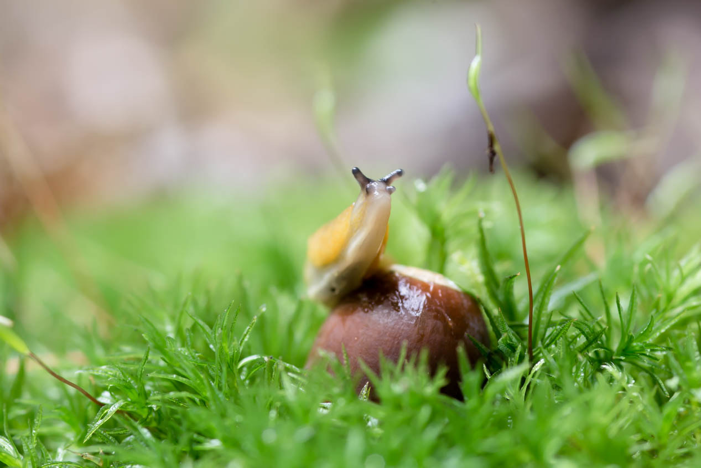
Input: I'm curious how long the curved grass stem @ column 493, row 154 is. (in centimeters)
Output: 3.6 centimeters
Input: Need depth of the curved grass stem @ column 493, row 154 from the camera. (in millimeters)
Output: 81 millimeters
